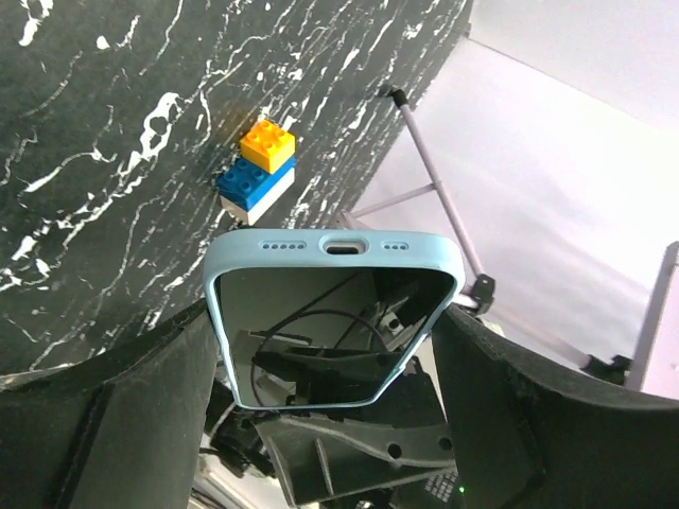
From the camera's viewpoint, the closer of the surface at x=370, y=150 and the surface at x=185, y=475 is the surface at x=185, y=475.
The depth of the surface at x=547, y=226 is 76.7 cm.
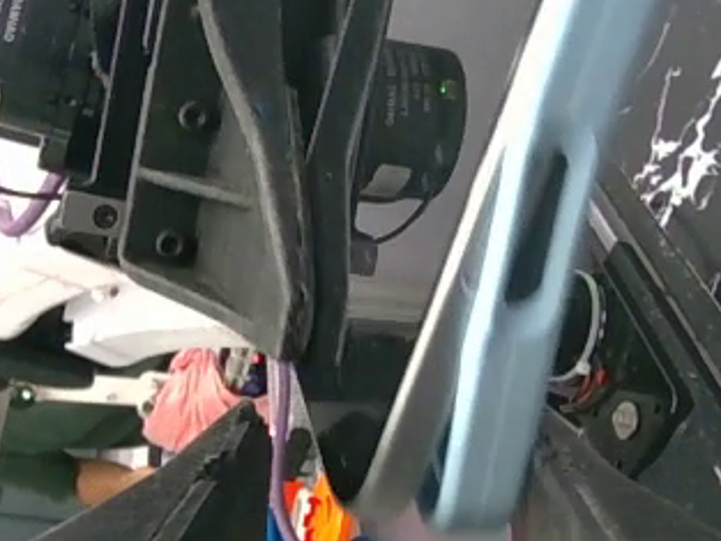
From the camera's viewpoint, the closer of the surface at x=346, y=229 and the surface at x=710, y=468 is the surface at x=346, y=229.
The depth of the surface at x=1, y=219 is 43.3 cm.
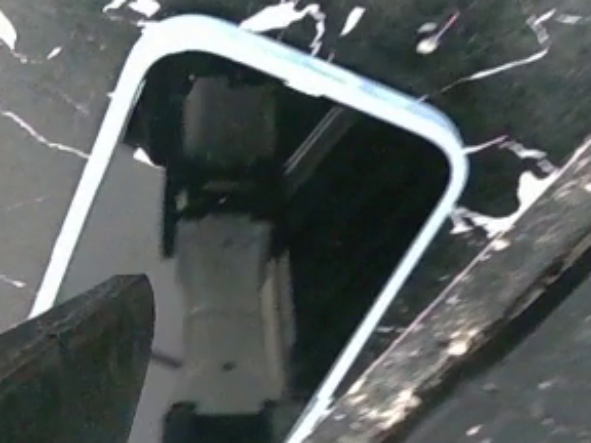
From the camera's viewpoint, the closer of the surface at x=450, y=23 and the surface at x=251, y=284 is the surface at x=450, y=23.
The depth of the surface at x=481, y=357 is 23.2 cm.
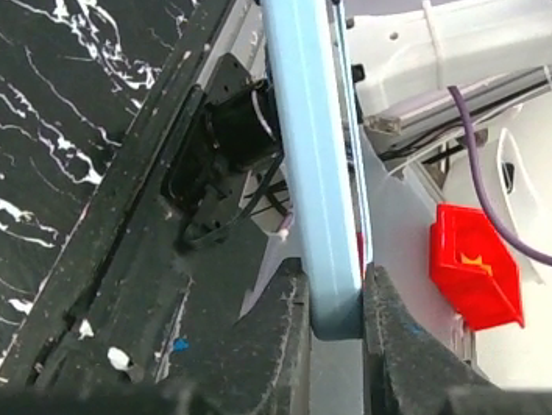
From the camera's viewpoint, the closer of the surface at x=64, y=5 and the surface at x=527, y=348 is the surface at x=64, y=5.
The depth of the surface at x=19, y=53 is 41.3 cm.
